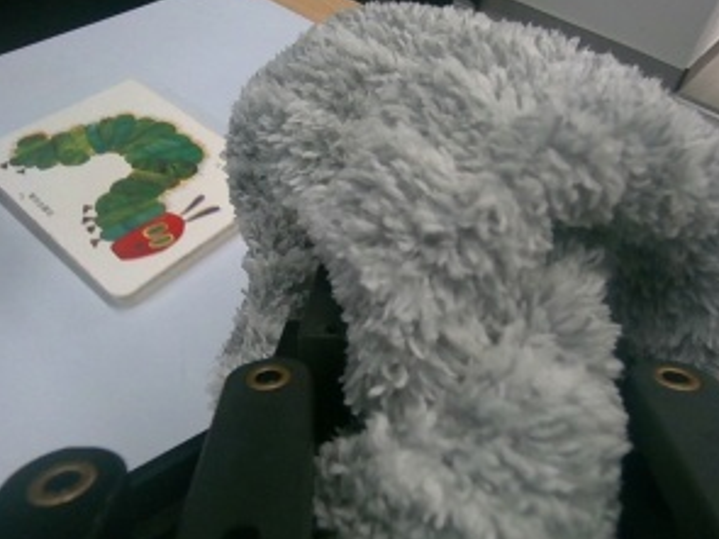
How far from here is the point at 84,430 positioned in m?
0.261

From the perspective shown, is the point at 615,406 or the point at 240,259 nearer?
the point at 615,406

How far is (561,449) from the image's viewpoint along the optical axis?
0.064 m

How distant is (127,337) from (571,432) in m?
0.275

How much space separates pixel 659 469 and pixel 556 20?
2.043 meters

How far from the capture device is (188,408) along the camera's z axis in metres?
0.267

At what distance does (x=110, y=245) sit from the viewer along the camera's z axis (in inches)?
12.61

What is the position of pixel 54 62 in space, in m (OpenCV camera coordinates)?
(-0.263, -0.180, 0.470)

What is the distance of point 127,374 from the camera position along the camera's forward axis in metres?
0.280

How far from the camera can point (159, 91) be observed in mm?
442

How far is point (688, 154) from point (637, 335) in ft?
0.115

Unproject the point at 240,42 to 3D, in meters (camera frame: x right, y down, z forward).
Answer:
(-0.110, -0.210, 0.492)

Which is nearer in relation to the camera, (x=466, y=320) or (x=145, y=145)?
(x=466, y=320)

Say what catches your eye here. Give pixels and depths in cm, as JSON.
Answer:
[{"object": "grey plush cloth", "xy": [486, 286], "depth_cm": 6.9}]

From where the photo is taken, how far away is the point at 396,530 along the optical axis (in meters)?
0.062

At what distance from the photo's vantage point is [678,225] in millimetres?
77

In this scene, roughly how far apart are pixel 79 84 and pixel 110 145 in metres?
0.116

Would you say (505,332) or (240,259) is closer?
(505,332)
